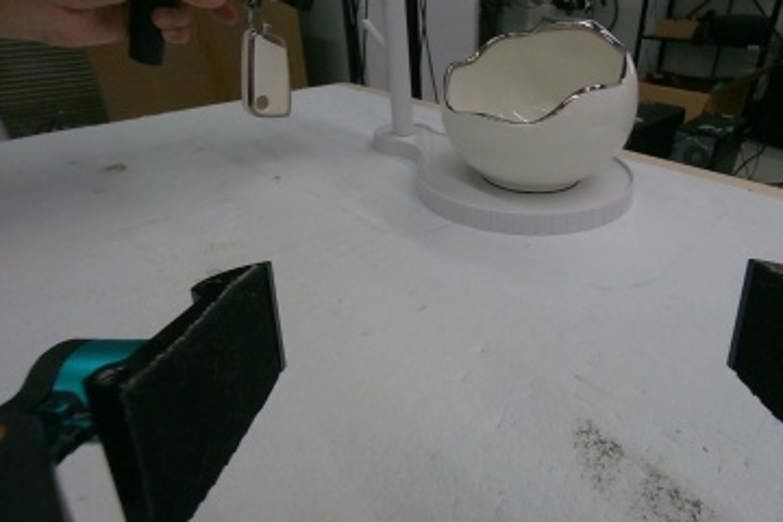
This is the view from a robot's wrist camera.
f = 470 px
Could you tell me whether the bowl would fit into a gap 27 cm wide? Return a boolean. true
Estimate the camera's range to the bowl. I need it in cm. 28.0
